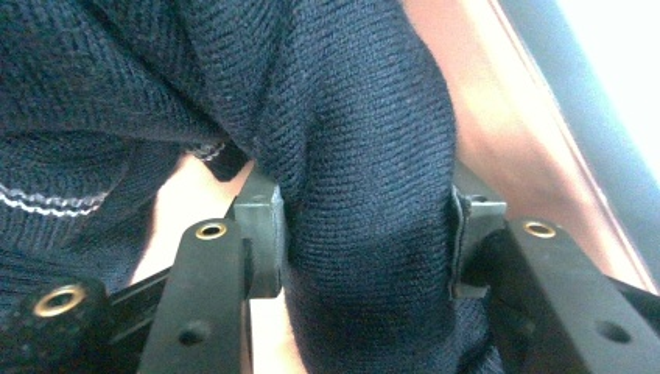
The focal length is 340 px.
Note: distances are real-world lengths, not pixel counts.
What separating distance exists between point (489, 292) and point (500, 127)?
3.71 inches

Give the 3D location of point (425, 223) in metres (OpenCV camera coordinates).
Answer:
(0.024, 0.009, 0.085)

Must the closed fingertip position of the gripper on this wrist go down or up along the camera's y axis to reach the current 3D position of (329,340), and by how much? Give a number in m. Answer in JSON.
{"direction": "down", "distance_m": 0.040}

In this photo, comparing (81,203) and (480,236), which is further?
(81,203)

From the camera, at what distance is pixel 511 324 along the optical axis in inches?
2.74

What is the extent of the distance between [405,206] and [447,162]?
17mm

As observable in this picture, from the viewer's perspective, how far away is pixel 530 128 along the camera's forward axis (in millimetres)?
151

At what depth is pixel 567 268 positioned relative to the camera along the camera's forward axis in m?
0.063

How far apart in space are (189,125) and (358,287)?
0.067 metres

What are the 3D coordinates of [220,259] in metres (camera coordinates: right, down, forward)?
(-0.021, 0.014, 0.066)

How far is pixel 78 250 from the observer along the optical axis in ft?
0.470

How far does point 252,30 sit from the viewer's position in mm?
75

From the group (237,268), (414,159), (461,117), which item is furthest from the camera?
(461,117)

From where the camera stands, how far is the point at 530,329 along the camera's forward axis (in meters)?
0.063

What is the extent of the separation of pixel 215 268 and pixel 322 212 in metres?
0.031

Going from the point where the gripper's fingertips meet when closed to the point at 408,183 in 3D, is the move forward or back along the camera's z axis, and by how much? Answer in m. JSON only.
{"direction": "back", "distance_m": 0.028}

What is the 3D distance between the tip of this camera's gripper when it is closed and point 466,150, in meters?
0.066

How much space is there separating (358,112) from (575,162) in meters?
0.127

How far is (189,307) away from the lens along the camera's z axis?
0.055 meters

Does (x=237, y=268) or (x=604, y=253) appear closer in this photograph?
(x=237, y=268)

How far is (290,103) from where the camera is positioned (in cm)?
8.2

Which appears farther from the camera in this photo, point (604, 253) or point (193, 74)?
point (604, 253)

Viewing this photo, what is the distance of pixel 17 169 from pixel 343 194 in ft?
0.361

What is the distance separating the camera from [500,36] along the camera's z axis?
0.150 m

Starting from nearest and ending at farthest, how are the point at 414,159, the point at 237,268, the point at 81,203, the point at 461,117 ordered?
the point at 237,268 < the point at 414,159 < the point at 81,203 < the point at 461,117

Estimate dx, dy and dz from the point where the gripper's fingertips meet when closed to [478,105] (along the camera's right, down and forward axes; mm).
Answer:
(56, -38, 38)

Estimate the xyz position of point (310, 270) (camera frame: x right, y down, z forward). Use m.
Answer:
(-0.005, 0.022, 0.088)
